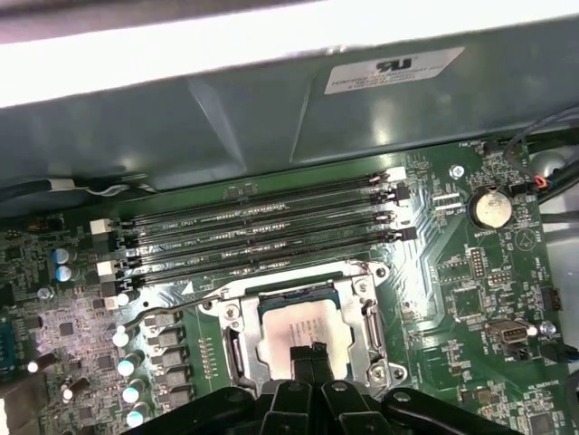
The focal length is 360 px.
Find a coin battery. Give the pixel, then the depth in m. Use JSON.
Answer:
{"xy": [490, 207], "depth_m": 0.192}

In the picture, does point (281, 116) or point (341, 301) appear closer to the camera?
point (281, 116)

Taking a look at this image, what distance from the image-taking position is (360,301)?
0.188 metres

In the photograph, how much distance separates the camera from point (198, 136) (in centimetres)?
11.5

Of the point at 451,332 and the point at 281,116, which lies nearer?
the point at 281,116

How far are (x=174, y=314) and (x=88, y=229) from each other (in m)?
0.064

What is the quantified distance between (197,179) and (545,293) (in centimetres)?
19.8

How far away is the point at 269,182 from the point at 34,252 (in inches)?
5.05

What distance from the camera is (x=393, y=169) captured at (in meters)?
0.179

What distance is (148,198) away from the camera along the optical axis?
18.9 centimetres

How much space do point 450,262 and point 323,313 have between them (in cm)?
7.6

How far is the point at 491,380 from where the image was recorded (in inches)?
7.73

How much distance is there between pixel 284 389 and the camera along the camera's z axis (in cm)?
11.0

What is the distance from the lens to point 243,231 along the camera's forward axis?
19.0 centimetres

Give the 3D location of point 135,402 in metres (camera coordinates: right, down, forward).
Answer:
(-0.080, 0.095, 0.186)

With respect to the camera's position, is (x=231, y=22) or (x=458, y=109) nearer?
(x=231, y=22)

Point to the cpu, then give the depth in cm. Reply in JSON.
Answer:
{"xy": [287, 331], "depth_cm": 18.4}

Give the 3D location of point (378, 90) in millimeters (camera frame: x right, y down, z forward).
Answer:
(24, -35, 96)

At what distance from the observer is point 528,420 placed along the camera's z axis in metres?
0.197
